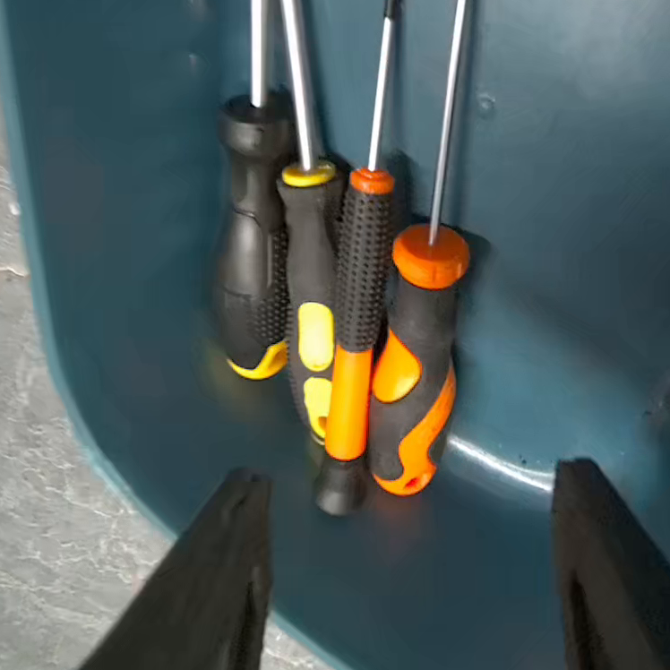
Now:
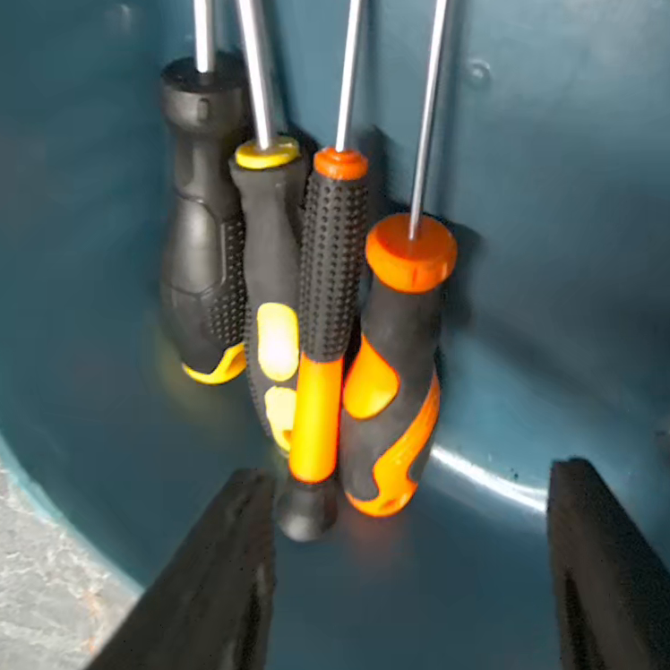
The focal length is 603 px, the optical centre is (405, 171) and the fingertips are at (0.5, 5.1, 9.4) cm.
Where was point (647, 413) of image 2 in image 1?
[635, 393]
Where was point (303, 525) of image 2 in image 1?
[337, 500]
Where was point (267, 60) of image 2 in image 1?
[310, 96]
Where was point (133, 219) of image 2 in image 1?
[191, 234]
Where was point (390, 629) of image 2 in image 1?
[414, 588]
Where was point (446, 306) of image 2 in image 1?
[461, 304]
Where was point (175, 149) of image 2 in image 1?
[231, 171]
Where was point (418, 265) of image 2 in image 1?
[437, 265]
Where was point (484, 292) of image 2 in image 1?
[493, 291]
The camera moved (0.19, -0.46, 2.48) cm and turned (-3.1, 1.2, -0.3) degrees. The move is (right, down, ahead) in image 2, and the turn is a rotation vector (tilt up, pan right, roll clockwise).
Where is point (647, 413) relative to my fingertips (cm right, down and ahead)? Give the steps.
Same point in image 1: (635, 393)
Lens distortion: small
Without the rotation = (635, 393) rotated by (3.1, -1.2, 0.3) degrees = (616, 356)
Parallax in y = 356 - 413 = -57 px
Pixels from centre = 356 - 171 = 185 px
Depth = (focal length * move down - pixels from centre * move ahead) / parallax = (603 * (-0.46) - 185 * 2.48) / (-57) = (-277.38 - 458.8) / (-57) = -736.18 / (-57) = 12.9 cm
Right of the camera ~ 5.2 cm
Down from the camera ~ 4.8 cm
Offset = (right, down, depth) - fingertips = (5.2, 4.8, 12.9) - (0.5, 5.1, 9.4) = (4.7, -0.3, 3.5) cm
If I closed now, would that point be between the fingertips? no
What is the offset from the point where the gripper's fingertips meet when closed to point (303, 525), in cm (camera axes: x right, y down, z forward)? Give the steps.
Same point in image 1: (337, 500)
Lens distortion: small
Without the rotation = (337, 500) rotated by (3.1, -1.2, 0.3) degrees = (325, 459)
Parallax in y = 459 - 525 = -66 px
Pixels from centre = 459 - 171 = 288 px
Depth = (focal length * move down - pixels from centre * move ahead) / parallax = (603 * (-0.46) - 288 * 2.48) / (-66) = (-277.38 - 714.24) / (-66) = -991.62 / (-66) = 15.0 cm
Right of the camera ~ -2.6 cm
Down from the camera ~ 8.2 cm
Offset = (right, down, depth) - fingertips = (-2.6, 8.2, 15.0) - (0.5, 5.1, 9.4) = (-3.1, 3.1, 5.6) cm
If I closed now, would that point be between the fingertips? no
